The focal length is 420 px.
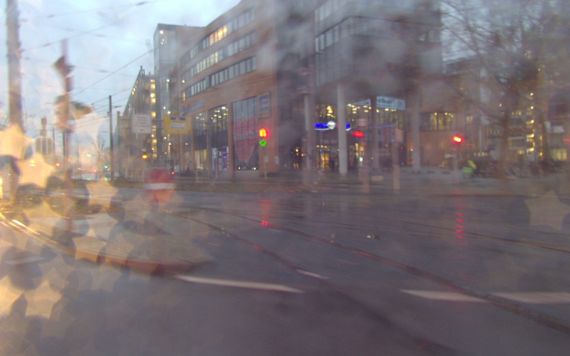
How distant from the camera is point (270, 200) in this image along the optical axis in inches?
765

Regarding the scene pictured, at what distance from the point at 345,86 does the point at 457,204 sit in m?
32.8

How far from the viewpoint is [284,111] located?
5614 cm

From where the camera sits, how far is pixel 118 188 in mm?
37985

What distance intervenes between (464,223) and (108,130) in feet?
134

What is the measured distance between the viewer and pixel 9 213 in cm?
1349

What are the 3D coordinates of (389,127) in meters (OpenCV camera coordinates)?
(5.60, -2.65, 22.90)

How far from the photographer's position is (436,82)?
37.9m

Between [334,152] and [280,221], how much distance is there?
145 ft

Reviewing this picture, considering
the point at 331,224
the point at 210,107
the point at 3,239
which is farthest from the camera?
the point at 210,107

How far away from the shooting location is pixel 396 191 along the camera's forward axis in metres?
22.7

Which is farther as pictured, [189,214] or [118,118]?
[118,118]

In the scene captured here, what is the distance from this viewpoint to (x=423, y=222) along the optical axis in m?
11.2

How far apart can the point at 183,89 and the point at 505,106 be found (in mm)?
56582

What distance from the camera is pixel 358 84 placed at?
45621 millimetres

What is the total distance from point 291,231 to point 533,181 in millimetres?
27440

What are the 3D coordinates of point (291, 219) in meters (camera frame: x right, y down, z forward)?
(0.19, 1.19, 12.50)

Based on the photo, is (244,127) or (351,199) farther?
(244,127)

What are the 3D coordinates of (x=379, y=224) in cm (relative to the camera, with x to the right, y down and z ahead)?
(239, 115, 1087)

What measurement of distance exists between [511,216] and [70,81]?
12293 mm

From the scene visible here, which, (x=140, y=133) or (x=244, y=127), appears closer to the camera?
(x=140, y=133)

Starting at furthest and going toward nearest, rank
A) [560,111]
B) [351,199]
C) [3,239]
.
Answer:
[560,111]
[351,199]
[3,239]

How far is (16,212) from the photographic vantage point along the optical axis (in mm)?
13622
